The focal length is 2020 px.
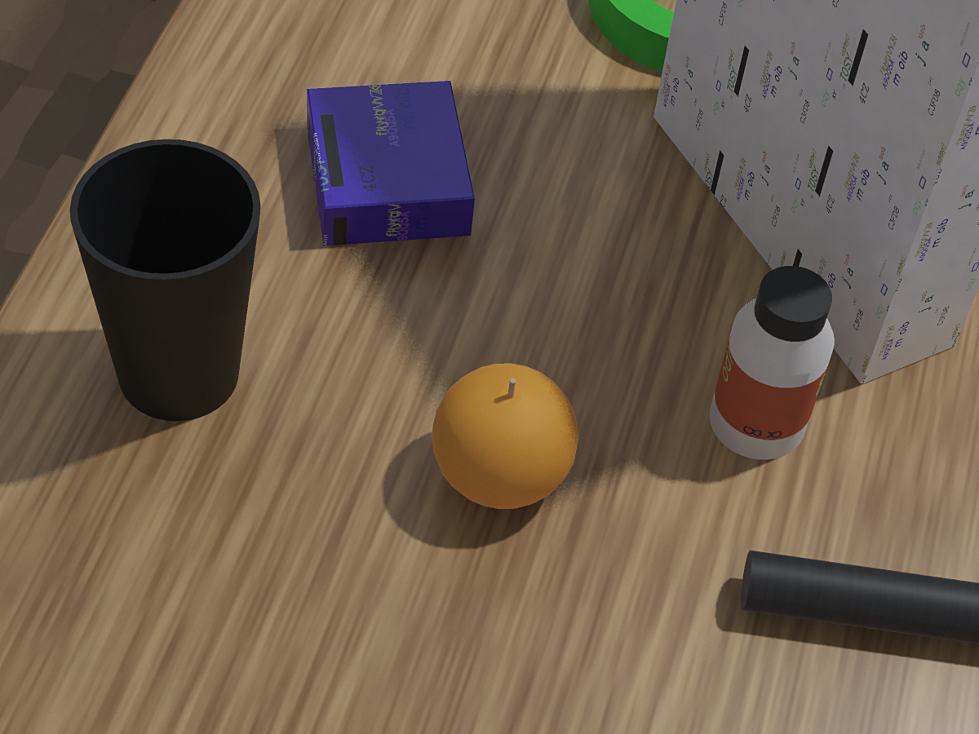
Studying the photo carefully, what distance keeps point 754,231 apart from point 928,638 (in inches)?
8.68

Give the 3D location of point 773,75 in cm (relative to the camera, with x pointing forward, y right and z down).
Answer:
(88.9, 12.5, -12.9)

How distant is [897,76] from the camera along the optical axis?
80.4 cm

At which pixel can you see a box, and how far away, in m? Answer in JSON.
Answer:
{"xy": [388, 163], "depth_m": 0.936}

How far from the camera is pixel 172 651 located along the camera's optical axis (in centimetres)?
80.3

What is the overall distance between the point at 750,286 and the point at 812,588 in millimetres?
180

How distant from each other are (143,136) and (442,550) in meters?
0.27

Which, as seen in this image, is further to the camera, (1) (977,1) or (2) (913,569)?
(2) (913,569)

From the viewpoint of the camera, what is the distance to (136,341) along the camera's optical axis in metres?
0.82

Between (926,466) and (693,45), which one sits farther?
(693,45)

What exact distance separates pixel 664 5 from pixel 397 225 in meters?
0.22

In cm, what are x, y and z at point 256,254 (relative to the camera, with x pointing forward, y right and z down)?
(93.2, -10.8, -5.2)

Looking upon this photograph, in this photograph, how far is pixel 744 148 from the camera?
93.3 cm

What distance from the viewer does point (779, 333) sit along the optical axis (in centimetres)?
82.4

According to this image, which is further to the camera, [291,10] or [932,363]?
[291,10]

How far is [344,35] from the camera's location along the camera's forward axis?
3.364ft

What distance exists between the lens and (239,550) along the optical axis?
0.83 m

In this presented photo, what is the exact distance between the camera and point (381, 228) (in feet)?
3.06
